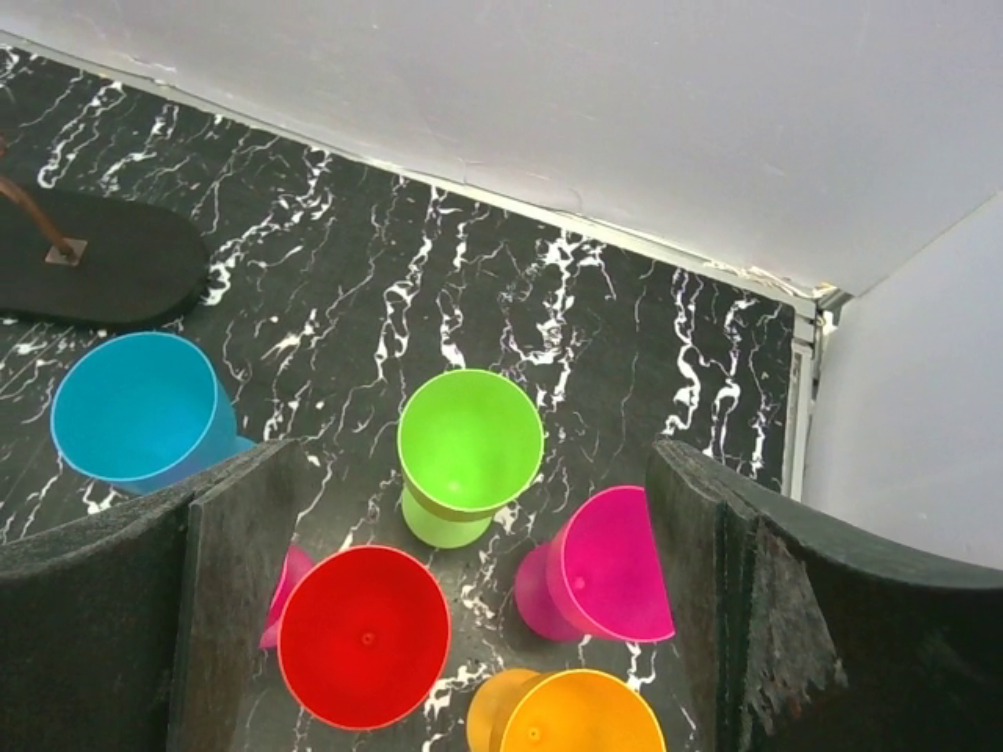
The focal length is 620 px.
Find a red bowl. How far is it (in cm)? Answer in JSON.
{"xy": [364, 627], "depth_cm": 39.6}
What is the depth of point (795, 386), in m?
0.603
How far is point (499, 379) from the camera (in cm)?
36.3
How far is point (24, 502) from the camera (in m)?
0.445
